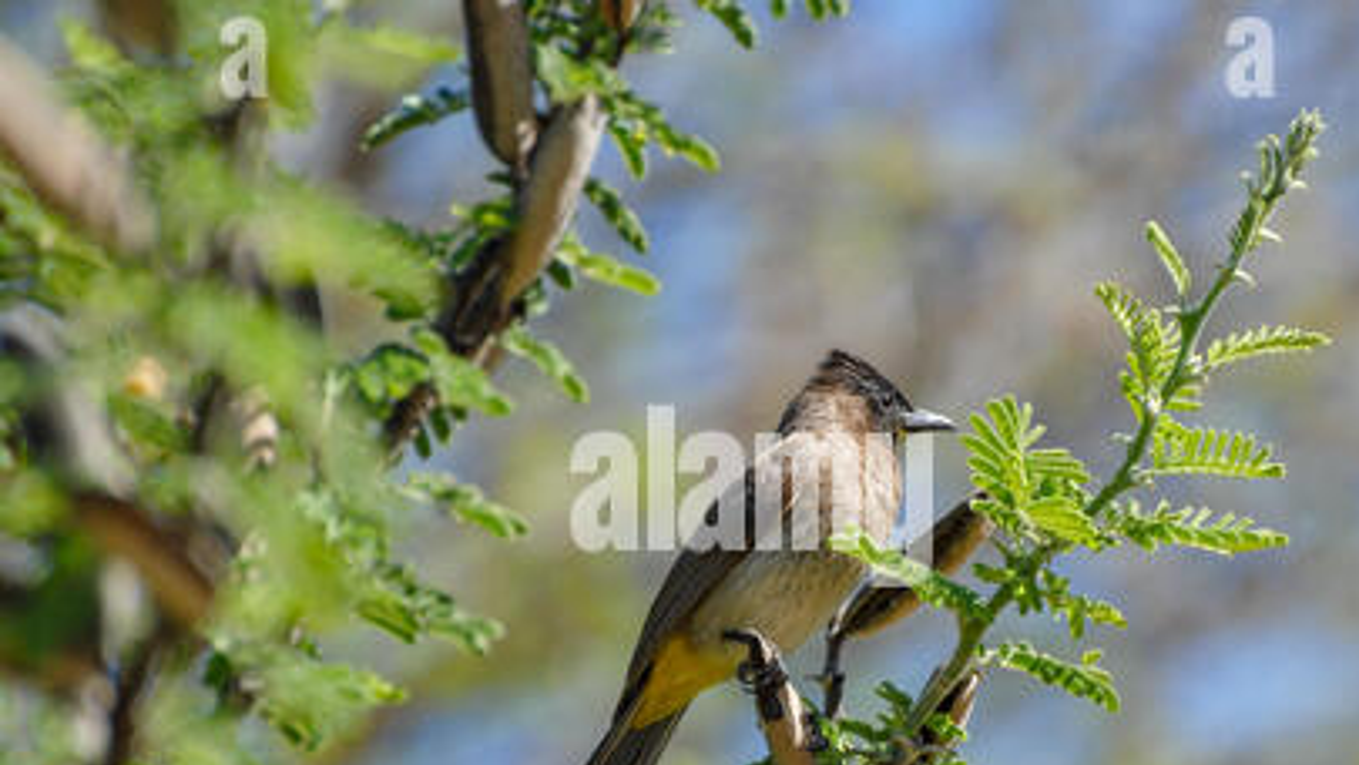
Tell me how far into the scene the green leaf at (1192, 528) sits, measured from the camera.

86.4 centimetres.

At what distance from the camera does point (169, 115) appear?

73.1 centimetres.

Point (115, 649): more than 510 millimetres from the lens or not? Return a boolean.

True

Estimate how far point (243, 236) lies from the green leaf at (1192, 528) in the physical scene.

31.0 centimetres.

